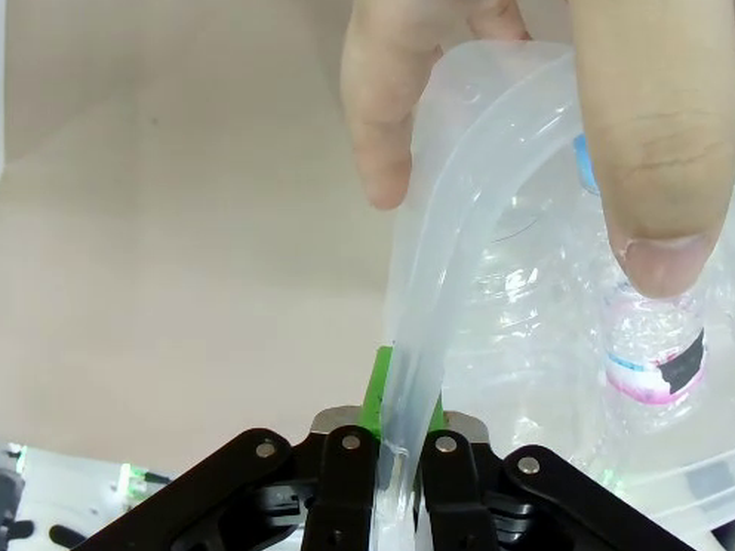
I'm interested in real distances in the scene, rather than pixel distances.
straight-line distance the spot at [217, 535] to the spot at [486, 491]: 0.057 m
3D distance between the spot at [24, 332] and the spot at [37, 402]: 0.084 m
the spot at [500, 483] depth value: 0.108 m
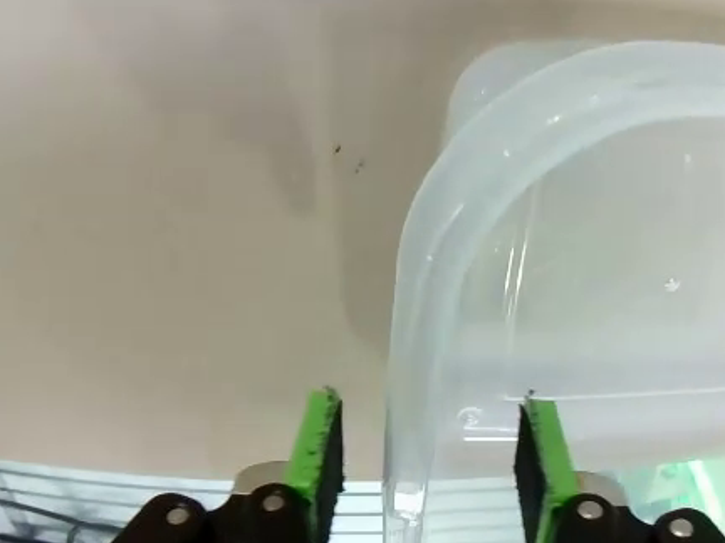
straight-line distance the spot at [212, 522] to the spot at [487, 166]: 0.121 m
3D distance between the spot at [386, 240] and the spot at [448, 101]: 0.049 m
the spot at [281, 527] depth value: 0.105 m
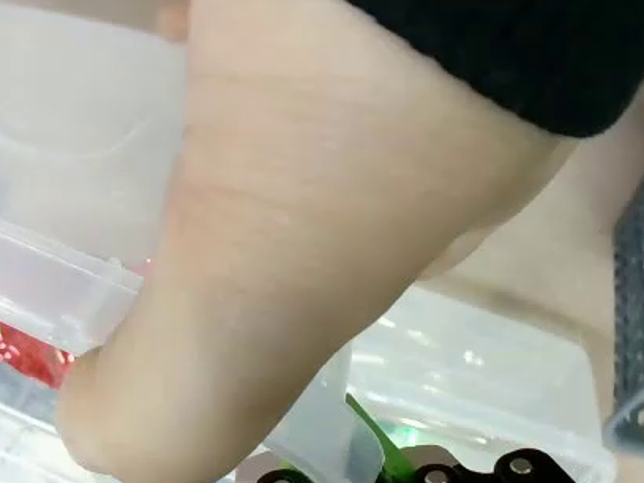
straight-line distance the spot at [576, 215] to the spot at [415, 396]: 0.147 m
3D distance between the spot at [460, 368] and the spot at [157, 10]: 0.276 m
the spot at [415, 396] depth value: 0.342 m
